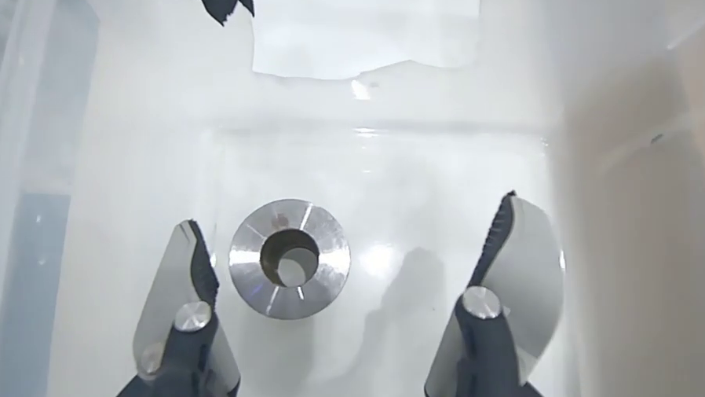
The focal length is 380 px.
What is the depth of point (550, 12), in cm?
11.2
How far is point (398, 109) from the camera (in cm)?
17.1
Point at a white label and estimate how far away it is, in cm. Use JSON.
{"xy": [363, 20], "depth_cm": 11.7}
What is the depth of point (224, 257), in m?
0.166
